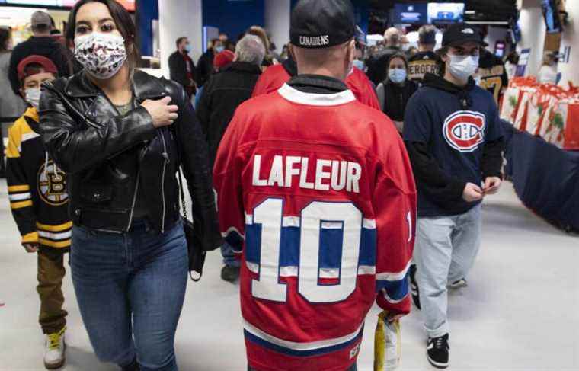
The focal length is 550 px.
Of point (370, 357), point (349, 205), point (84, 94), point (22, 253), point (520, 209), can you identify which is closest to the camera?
point (349, 205)

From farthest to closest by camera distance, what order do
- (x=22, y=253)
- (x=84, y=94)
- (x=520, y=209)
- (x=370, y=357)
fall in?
(x=520, y=209) → (x=22, y=253) → (x=370, y=357) → (x=84, y=94)

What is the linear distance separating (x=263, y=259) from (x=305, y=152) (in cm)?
31

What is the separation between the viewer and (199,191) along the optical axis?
1968 millimetres

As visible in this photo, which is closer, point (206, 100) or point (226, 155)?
point (226, 155)

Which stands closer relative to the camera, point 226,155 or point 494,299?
point 226,155

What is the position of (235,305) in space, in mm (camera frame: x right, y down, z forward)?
(-335, 750, 3412)

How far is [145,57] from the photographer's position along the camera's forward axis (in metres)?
14.0

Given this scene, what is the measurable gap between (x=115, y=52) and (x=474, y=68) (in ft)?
6.21

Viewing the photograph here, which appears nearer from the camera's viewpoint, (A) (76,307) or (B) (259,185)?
(B) (259,185)

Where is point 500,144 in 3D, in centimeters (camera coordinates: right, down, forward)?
(114, -22, 294)

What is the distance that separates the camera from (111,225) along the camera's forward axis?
176 cm

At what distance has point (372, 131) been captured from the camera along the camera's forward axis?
138 cm

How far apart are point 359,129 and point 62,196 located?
1.71 meters

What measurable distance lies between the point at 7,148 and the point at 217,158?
53.8 inches

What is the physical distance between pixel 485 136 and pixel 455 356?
1.17m

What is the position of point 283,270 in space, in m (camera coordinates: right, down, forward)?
(-0.02, 0.22, 1.45)

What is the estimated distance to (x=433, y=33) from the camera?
481cm

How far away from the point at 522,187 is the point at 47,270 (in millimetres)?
4949

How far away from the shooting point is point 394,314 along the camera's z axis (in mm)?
1578

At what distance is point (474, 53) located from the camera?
2895 millimetres

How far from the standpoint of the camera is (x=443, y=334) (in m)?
2.83

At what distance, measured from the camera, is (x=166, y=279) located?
6.11 feet
